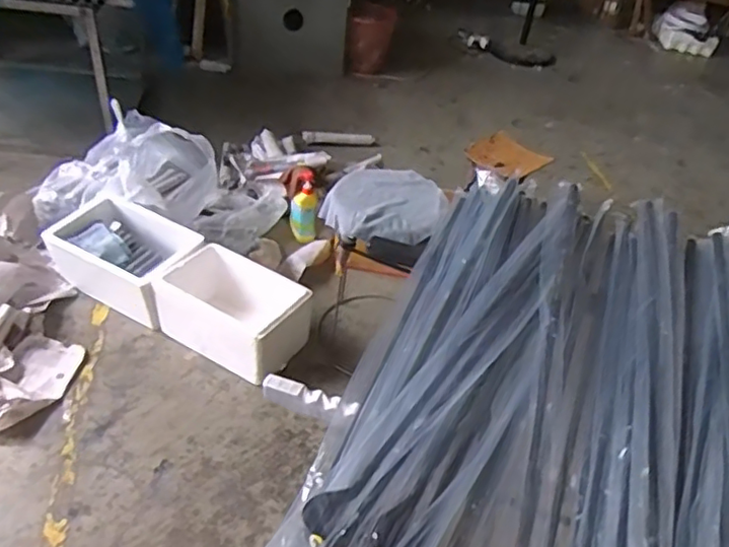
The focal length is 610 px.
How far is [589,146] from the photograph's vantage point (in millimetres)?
2527

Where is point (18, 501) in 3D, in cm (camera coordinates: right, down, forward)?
(-68.5, 45.9, 121.5)

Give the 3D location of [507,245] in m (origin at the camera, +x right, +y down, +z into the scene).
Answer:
(0.256, -0.047, 1.068)

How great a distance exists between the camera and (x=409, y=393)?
78.9 cm

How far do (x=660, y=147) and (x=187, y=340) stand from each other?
6.773 feet

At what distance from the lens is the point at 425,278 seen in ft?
3.340

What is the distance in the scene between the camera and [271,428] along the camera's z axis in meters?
1.392

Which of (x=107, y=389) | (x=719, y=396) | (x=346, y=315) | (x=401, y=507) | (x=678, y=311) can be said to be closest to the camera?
(x=401, y=507)

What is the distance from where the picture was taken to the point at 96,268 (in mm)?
1711

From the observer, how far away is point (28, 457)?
1.300 m

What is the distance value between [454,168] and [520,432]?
1.658 metres

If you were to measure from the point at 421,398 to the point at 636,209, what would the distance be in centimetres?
69.3

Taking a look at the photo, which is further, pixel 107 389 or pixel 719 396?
pixel 107 389

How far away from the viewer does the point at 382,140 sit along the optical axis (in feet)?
8.154

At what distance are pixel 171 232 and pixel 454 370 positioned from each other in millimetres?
1132

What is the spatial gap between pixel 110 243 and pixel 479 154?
1.091 meters

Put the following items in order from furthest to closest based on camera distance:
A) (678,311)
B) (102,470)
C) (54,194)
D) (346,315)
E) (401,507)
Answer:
(54,194) > (346,315) > (102,470) > (678,311) > (401,507)

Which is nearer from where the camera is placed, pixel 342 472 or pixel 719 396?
pixel 342 472

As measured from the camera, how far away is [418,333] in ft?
2.919

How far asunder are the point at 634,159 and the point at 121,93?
6.459 ft

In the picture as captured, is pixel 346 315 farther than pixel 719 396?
Yes

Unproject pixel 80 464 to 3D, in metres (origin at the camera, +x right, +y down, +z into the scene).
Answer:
(-0.593, 0.406, 1.283)

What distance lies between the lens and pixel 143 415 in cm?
139.9
